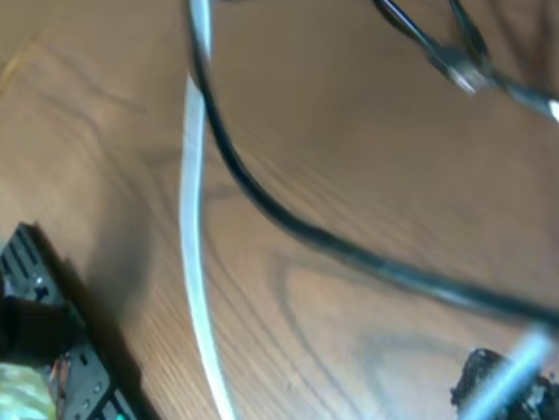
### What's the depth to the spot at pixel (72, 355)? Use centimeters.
Somewhere near 44.3 cm.

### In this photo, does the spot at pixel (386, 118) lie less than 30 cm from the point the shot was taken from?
no

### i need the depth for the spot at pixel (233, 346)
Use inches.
It's about 15.2 in away.

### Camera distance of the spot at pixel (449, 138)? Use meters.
That's 0.354 m.

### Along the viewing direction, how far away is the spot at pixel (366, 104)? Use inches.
I'd estimate 15.7 in.

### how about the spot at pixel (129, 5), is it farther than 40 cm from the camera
yes

